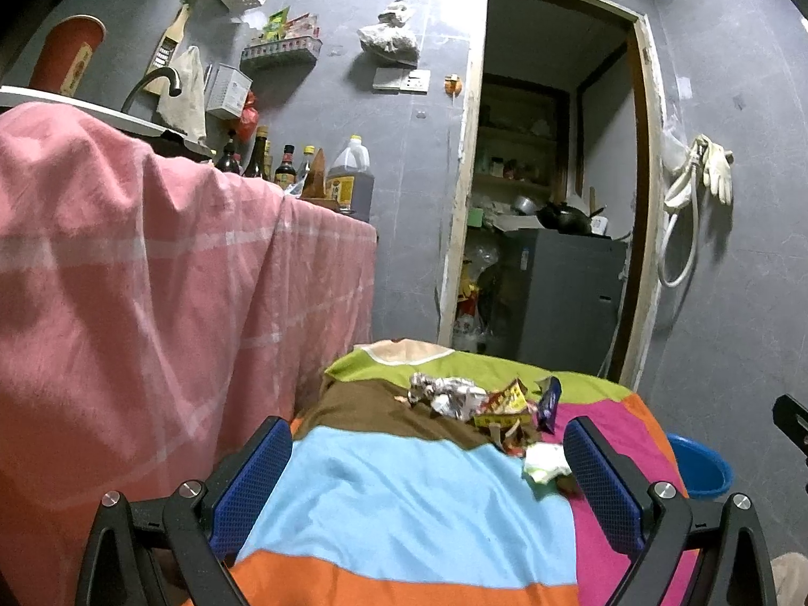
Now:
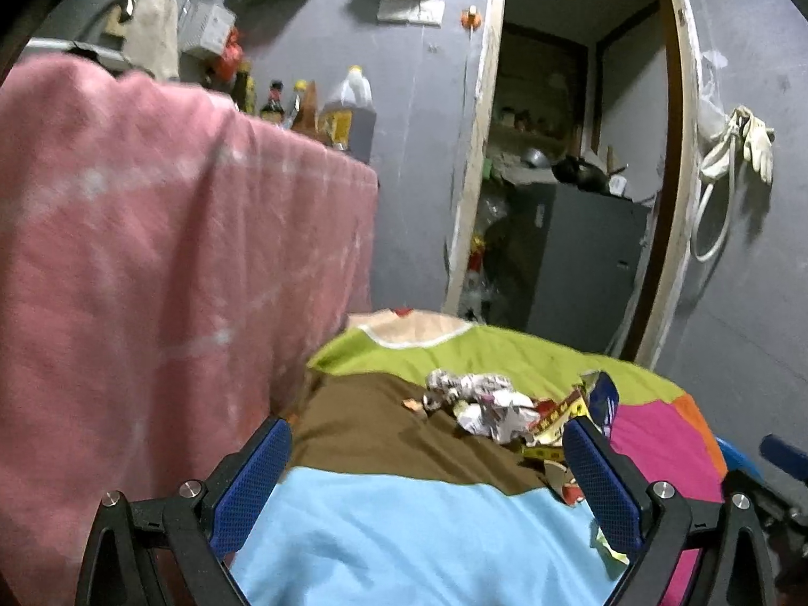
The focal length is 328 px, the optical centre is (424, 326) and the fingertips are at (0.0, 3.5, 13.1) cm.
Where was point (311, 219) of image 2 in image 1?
[326, 268]
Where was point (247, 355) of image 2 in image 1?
[286, 355]
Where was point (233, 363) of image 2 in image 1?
[279, 357]
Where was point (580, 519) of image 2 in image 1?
[516, 463]
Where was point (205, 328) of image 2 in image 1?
[266, 329]
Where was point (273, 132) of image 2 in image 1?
[303, 206]
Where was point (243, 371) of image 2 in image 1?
[284, 365]
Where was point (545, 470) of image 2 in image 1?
[490, 431]
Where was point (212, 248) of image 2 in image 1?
[273, 280]
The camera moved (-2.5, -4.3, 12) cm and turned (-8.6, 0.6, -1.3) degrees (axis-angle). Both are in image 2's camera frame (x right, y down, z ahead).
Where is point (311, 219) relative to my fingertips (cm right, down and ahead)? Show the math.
Same point in image 1: (326, 268)
Lens distortion: small
Without the rotation = (326, 268) rotated by (8.6, -0.6, 1.3) degrees = (320, 213)
Parallax in x = 320 - 311 = 9 px, too small to triangulate
Depth by eye ~ 31.4 cm
Right of the camera ~ -11.8 cm
Down from the camera ~ -11.1 cm
Offset = (right, down, depth) - fingertips = (-11.8, -11.1, 31.4) - (0.0, 3.5, 13.1) = (-11.8, -14.6, 18.3) cm
Between the fingers? no
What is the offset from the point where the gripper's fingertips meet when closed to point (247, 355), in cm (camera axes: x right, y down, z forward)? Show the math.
Same point in image 1: (286, 355)
Lens distortion: large, but it mostly cancels out here
Without the rotation = (286, 355) rotated by (8.6, -0.6, 1.3) degrees = (282, 302)
Parallax in y = 302 - 355 = -53 px
Pixels from centre = 302 - 326 = -24 px
Depth = (focal length * move down - pixels from centre * move ahead) / parallax = (328 * (-4.3) - (-24) * 12) / (-53) = (-1410.4 - (-288)) / (-53) = -1122.4 / (-53) = 21.2 cm
Right of the camera ~ -12.9 cm
Down from the camera ~ 2.1 cm
Offset = (right, down, depth) - fingertips = (-12.9, 2.1, 21.2) - (0.0, 3.5, 13.1) = (-12.9, -1.4, 8.1) cm
Between the fingers? no
